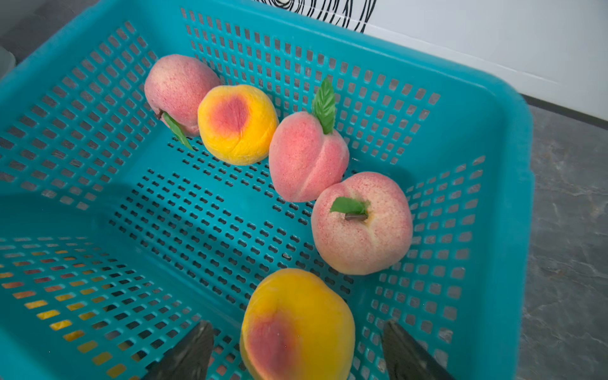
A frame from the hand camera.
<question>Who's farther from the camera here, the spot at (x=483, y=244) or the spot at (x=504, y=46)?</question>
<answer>From the camera's viewpoint, the farther of the spot at (x=483, y=244) and the spot at (x=504, y=46) is the spot at (x=504, y=46).</answer>
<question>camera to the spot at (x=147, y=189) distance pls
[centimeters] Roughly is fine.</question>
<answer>The spot at (x=147, y=189) has a depth from the camera of 24 cm.</answer>
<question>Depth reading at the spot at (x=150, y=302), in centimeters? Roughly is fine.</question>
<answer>The spot at (x=150, y=302) sits 17 cm from the camera.</answer>
